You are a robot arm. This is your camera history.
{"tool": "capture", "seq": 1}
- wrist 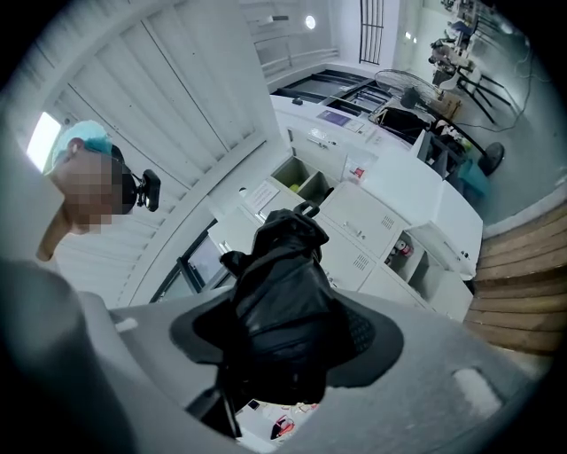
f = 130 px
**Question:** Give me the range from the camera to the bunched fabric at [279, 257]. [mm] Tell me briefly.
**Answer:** About 101 mm.

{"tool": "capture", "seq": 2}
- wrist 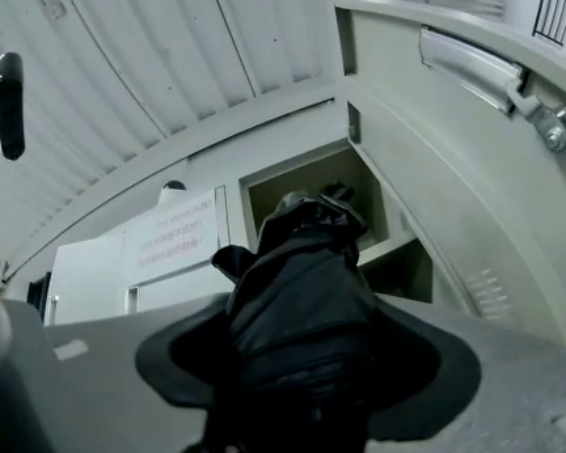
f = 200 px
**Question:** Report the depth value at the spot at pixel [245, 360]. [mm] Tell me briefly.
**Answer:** 82 mm from the camera.

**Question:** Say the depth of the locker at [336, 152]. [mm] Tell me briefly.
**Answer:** About 369 mm.

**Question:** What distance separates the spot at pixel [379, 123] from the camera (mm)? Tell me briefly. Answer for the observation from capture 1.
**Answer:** Roughly 1369 mm.

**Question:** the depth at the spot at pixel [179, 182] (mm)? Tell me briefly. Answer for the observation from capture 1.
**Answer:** Somewhere near 1311 mm.

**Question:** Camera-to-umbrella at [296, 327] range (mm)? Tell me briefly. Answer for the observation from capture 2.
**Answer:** Maybe 81 mm.

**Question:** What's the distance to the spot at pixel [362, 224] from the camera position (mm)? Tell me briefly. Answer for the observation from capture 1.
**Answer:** Estimated at 678 mm.

